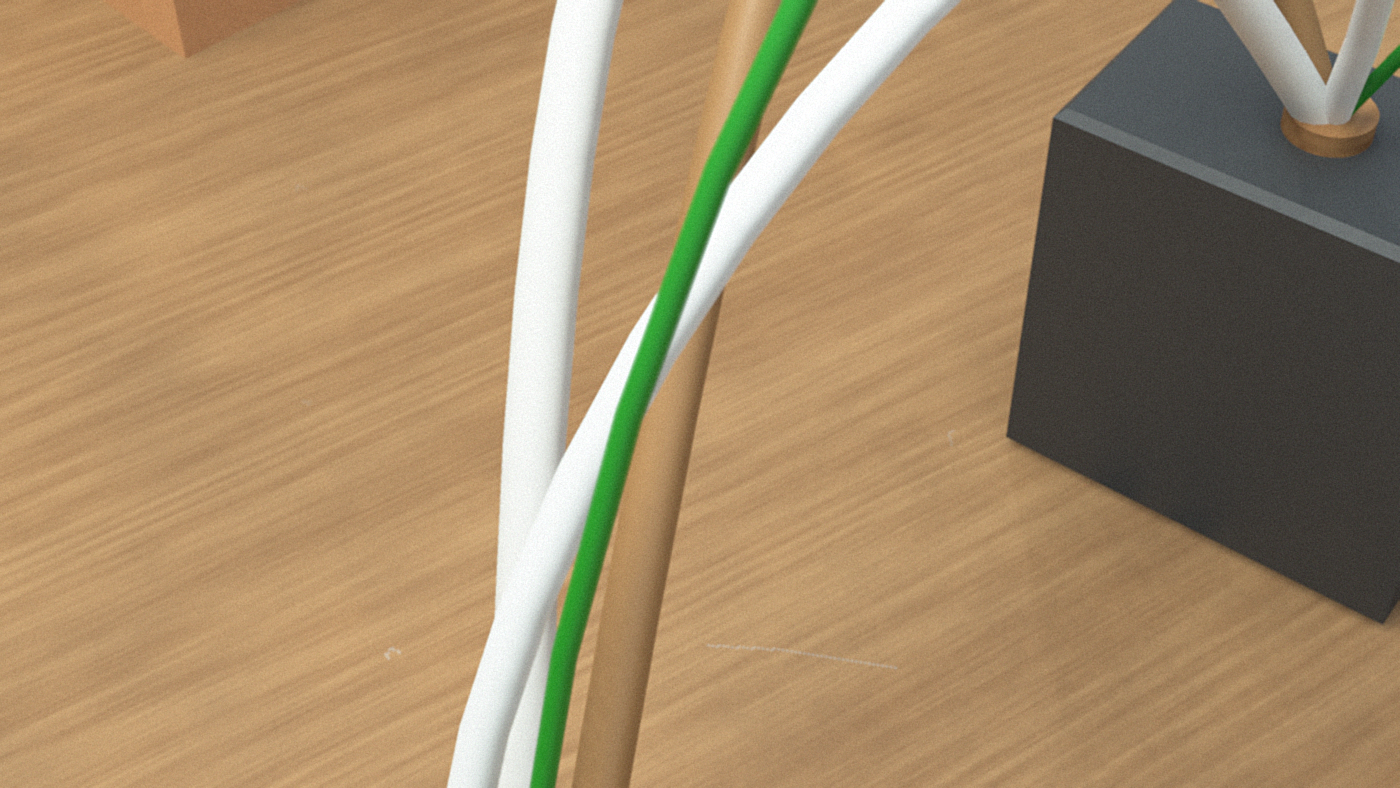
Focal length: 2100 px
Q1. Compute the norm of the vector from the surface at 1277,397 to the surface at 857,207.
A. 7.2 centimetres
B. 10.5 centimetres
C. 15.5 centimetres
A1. C

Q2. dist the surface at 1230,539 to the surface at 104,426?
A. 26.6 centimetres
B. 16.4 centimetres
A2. A

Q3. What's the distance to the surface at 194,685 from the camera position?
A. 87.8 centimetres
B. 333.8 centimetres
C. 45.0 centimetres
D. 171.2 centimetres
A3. C

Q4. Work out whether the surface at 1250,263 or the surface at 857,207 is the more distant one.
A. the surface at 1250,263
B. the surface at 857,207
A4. B

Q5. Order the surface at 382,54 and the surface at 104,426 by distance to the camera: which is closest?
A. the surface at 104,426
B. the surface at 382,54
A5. A

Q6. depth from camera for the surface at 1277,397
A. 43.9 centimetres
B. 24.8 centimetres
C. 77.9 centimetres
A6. A

